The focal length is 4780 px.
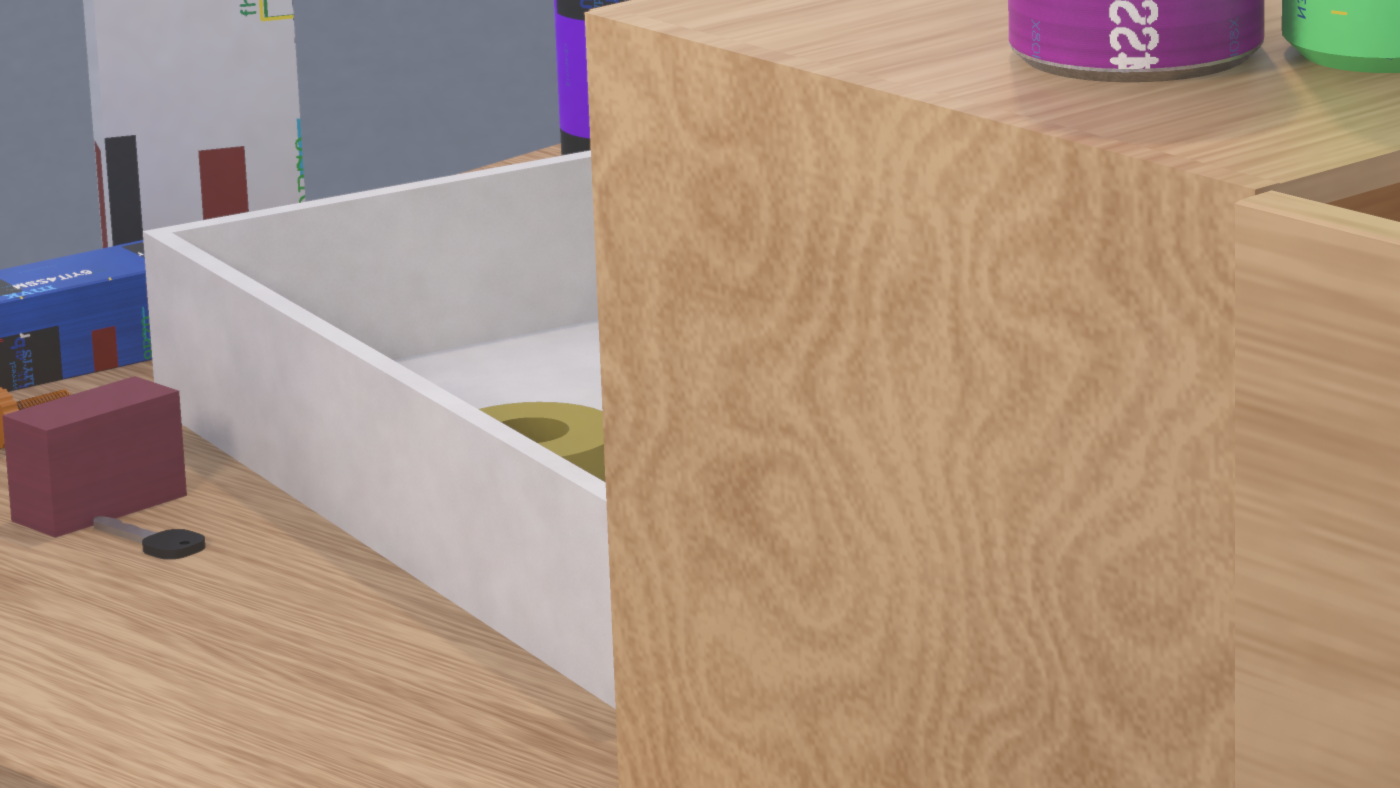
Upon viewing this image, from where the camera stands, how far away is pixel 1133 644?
1.331 metres

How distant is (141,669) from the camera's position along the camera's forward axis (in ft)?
5.508

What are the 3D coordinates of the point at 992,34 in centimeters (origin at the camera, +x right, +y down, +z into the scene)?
(8.7, -10.7, 142.3)

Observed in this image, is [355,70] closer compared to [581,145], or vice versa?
[581,145]

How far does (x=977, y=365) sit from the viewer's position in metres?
1.357

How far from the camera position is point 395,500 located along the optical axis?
69.30 inches

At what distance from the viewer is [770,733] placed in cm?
147.4

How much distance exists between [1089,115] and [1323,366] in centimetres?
13.0

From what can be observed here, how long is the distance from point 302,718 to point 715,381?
251 millimetres

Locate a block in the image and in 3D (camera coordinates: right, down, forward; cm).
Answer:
(94, 455), at (-23.0, 2.3, 181.7)

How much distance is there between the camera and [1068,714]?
4.462 ft

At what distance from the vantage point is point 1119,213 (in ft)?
4.250

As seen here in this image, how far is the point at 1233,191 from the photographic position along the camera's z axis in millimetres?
1259

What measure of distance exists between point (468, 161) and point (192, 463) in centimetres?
293.9

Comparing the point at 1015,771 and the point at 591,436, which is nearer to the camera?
the point at 1015,771

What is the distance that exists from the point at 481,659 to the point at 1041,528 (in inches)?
14.67

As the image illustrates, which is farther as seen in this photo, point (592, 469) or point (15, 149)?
point (15, 149)

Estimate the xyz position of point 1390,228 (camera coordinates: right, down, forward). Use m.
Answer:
(0.175, -0.042, 1.215)
